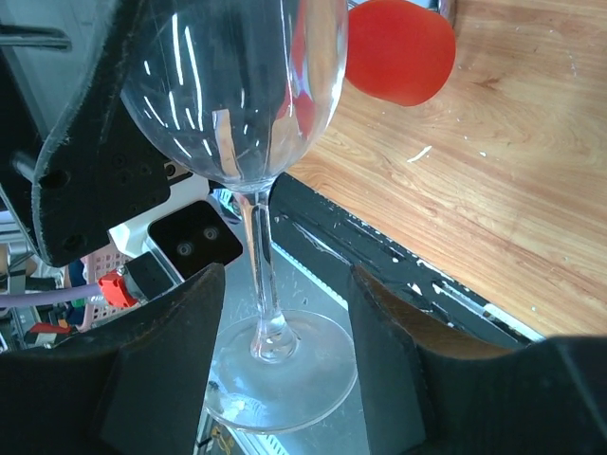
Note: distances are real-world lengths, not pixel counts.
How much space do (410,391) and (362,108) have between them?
45.6 cm

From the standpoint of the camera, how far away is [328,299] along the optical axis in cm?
55.5

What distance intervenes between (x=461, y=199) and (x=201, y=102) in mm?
373

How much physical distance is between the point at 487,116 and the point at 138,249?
354 mm

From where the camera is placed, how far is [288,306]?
2.043ft

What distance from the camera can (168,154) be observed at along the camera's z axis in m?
0.107

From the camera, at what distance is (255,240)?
13.0cm

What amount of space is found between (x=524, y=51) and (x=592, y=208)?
158 millimetres

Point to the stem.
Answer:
(258,275)

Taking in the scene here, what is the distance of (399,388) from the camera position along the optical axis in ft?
0.238

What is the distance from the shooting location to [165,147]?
10.3 centimetres

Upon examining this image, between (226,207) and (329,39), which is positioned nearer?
(329,39)

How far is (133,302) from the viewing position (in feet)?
0.637

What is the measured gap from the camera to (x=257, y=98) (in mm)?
90

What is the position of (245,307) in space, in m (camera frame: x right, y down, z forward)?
(-0.106, 0.158, 0.705)

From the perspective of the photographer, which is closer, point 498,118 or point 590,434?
point 590,434

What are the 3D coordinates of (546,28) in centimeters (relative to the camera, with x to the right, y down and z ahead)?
(22.4, -17.9, 33.3)

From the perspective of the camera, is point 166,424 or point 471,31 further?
point 471,31
